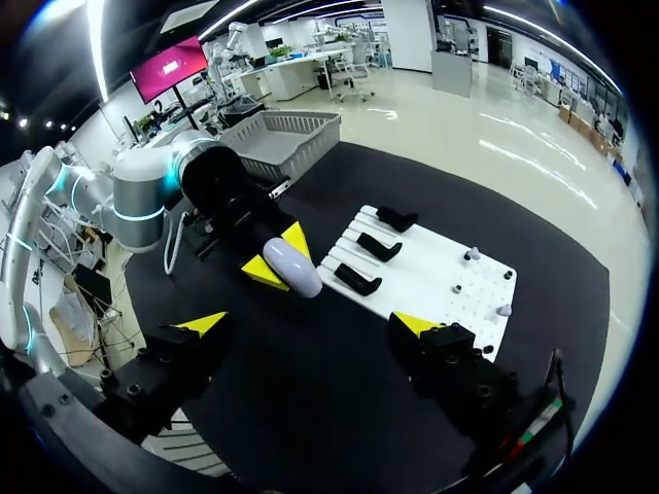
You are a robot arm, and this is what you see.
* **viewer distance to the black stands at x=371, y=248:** 30.4 cm.
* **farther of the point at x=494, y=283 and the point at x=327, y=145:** The point at x=327, y=145.
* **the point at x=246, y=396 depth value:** 23.5 cm.
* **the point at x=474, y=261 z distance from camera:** 26.8 cm.
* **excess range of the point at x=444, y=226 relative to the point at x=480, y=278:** 7.1 cm.
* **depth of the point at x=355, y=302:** 28.8 cm.
